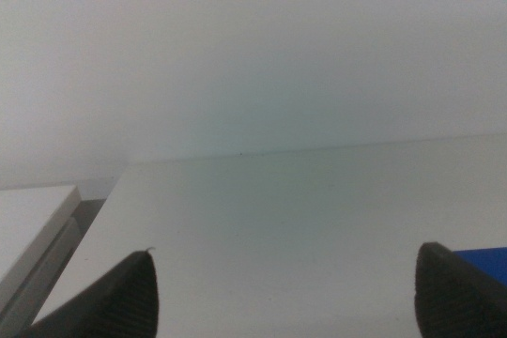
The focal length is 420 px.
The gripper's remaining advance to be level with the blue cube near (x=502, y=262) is 16.3 centimeters.
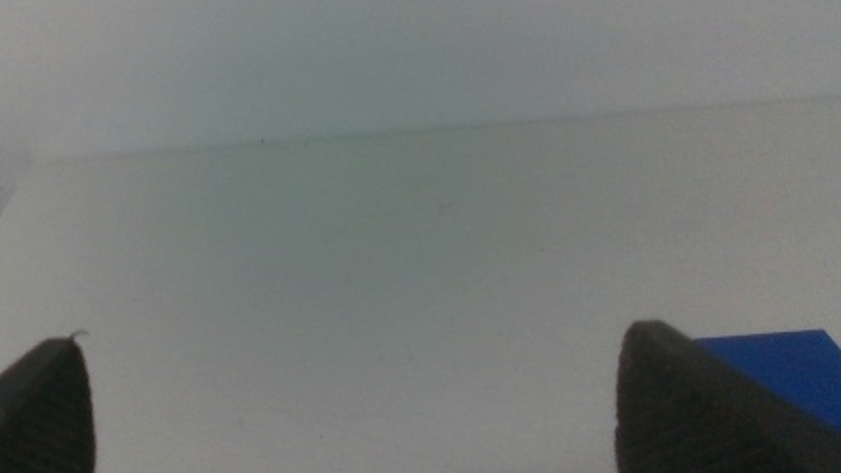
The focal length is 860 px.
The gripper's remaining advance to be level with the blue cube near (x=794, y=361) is 16.2 centimeters.
